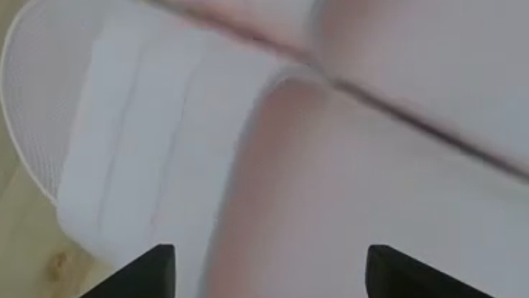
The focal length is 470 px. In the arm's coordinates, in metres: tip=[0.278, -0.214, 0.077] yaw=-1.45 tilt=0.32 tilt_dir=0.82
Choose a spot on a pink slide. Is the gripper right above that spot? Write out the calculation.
Pink slide: at (352, 179)
Where the gripper would land: (301, 214)
Error right in the image ≈ 0.020 m
Error up in the image ≈ 0.015 m
Image right, in the arm's axes = (cos(yaw), sin(yaw)) = (cos(-1.45), sin(-1.45)) = (0.121, -0.993)
Image up, in the arm's axes = (-sin(yaw), cos(yaw)) = (0.993, 0.121)
Move = error right × image right + error up × image up = 0.020 × (0.121, -0.993) + 0.015 × (0.993, 0.121) = (0.017, -0.018) m
Target = tip + move = (0.278, -0.214) + (0.017, -0.018) = (0.295, -0.232) m
Length of the move = √(0.017² + (-0.018)²) = 0.025 m
Lined up (within 0.02 m)? 0.025 ≥ 0.02, so no
